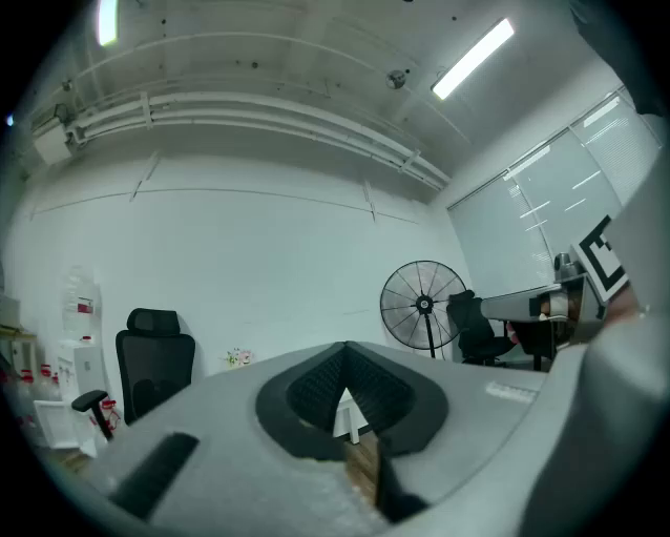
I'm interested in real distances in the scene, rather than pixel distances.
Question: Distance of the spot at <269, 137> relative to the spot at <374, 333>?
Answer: It's about 2.43 metres.

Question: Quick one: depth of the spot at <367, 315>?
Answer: Roughly 1.29 metres from the viewpoint.

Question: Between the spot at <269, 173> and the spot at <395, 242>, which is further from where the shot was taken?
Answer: I'd go with the spot at <395, 242>.

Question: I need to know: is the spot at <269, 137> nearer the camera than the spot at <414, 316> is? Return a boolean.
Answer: False

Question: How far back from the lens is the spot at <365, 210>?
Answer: Approximately 1.68 metres.

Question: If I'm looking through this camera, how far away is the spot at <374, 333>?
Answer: 1.27 metres.

